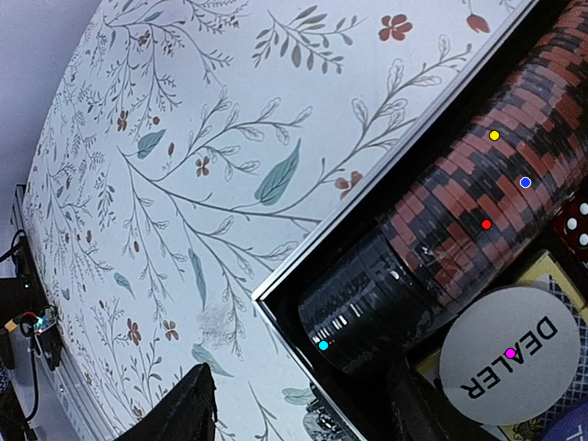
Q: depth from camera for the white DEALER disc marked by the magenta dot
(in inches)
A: 2.8 in
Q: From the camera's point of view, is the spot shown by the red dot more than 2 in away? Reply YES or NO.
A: YES
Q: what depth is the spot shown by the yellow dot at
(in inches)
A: 2.8 in
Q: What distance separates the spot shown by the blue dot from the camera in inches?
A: 2.6 in
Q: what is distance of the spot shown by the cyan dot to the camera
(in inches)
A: 3.6 in
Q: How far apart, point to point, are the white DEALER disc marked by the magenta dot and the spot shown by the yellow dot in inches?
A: 2.5 in
